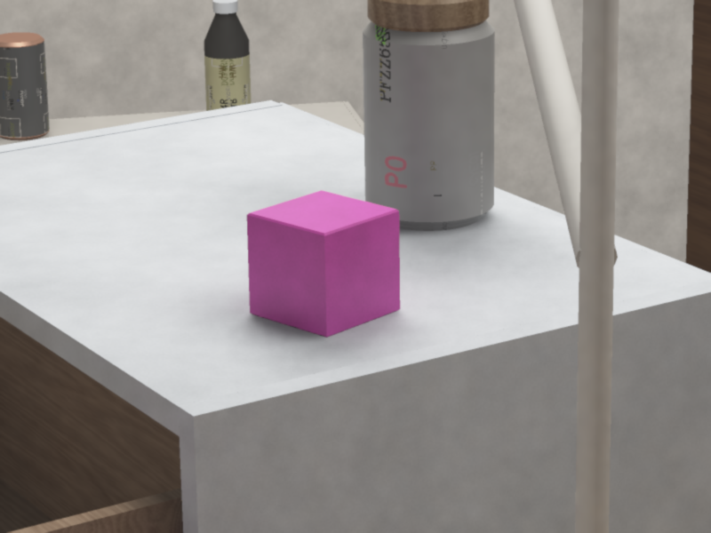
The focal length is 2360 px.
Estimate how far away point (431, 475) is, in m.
0.950
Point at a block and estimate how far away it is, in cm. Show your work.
Pixel: (323, 262)
Opposite edges: (248, 263), (399, 263)
Size in the image = 399 - 248 = 151 px
Real size: about 6.3 cm
Distance = focal length * real size / size in the image = 2360 * 6.3 / 151 = 98.5 cm
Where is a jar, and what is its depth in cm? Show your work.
Pixel: (429, 111)
Opposite edges: (363, 115), (493, 115)
Size in the image = 493 - 363 = 130 px
Real size: about 6.0 cm
Distance = focal length * real size / size in the image = 2360 * 6.0 / 130 = 108.9 cm
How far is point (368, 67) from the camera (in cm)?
108.5
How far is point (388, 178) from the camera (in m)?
1.090
